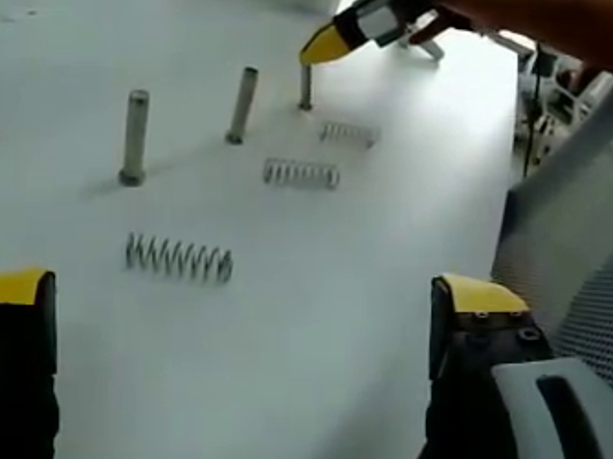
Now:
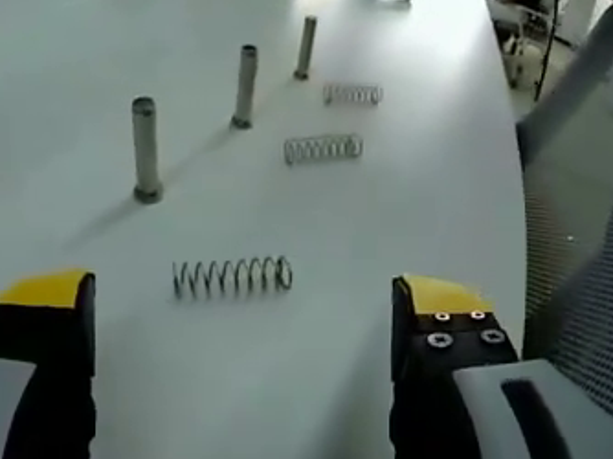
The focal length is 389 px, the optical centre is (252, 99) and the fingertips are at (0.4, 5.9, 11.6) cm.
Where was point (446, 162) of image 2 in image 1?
[422, 208]
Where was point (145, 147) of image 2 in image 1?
[134, 135]
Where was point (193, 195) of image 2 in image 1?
[172, 188]
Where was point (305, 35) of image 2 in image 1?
[304, 71]
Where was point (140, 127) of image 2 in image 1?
[132, 116]
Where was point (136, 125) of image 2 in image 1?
[130, 114]
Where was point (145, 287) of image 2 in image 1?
[107, 255]
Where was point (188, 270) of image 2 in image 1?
[142, 242]
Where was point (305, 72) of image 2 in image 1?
[308, 104]
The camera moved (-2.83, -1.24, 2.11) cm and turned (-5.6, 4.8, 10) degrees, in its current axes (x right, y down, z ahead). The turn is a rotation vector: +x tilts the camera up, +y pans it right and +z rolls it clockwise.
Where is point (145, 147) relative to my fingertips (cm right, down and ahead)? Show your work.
Same point in image 1: (134, 135)
Lens distortion: small
Without the rotation = (134, 135) rotated by (5.6, -4.8, -10) degrees = (103, 121)
Shift in x = 103 − 145 = -42 px
Pixels from centre = 103 − 252 = -149 px
Depth = (focal length × move right − pixels from centre × move ahead) / shift = (389 × (-2.83) − (-149) × 2.11) / (-42) = (-1100.87 − (-314.39)) / (-42) = -786.48 / (-42) = 18.7 cm
Right of the camera ≈ -5.3 cm
Down from the camera ≈ 2.4 cm
Offset = (right, down, depth) − fingertips = (-5.3, 2.4, 18.7) − (0.4, 5.9, 11.6) = (-5.7, -3.5, 7.1) cm
Would closing now pinch that exact spot? no
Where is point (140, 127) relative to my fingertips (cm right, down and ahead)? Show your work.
Same point in image 1: (132, 116)
Lens distortion: small
Without the rotation = (132, 116) rotated by (5.6, -4.8, -10) degrees = (97, 102)
Shift in x = 97 − 140 = -43 px
Pixels from centre = 97 − 252 = -155 px
Depth = (focal length × move right − pixels from centre × move ahead) / shift = (389 × (-2.83) − (-155) × 2.11) / (-43) = (-1100.87 − (-327.05)) / (-43) = -773.82 / (-43) = 18.0 cm
Right of the camera = (x − centre x) × depth / focal length = (140 − 252) × 18.0 / 389 = -5.2 cm
Down from the camera = (y − centre y) × depth / focal length = (127 − 99) × 18.0 / 389 = 1.3 cm
Offset = (right, down, depth) − fingertips = (-5.2, 1.3, 18.0) − (0.4, 5.9, 11.6) = (-5.6, -4.6, 6.4) cm
Would closing now pinch that exact spot? no
